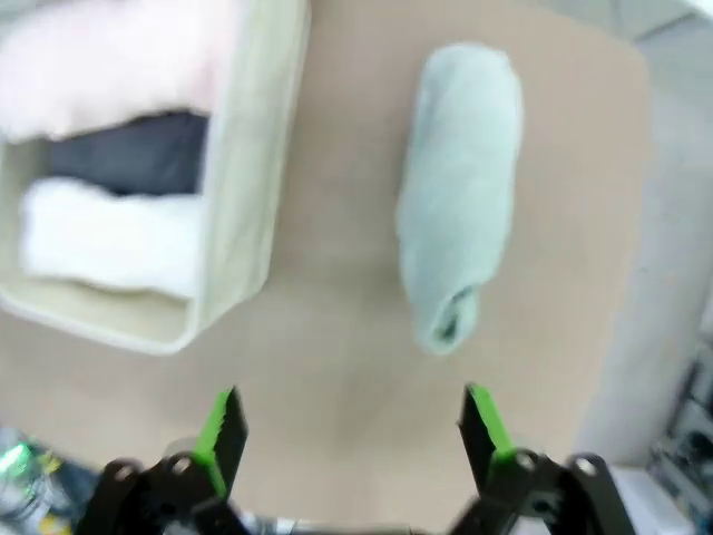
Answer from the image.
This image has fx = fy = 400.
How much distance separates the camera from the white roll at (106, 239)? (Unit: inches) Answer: 10.5 inches.
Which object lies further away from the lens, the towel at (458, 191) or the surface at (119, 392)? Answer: The surface at (119, 392).
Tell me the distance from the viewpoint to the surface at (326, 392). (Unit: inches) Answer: 15.2 inches.
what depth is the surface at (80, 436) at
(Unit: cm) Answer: 41.3 centimetres.
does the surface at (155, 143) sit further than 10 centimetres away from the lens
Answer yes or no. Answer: Yes.
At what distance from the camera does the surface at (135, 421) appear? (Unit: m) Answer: 0.402 metres.
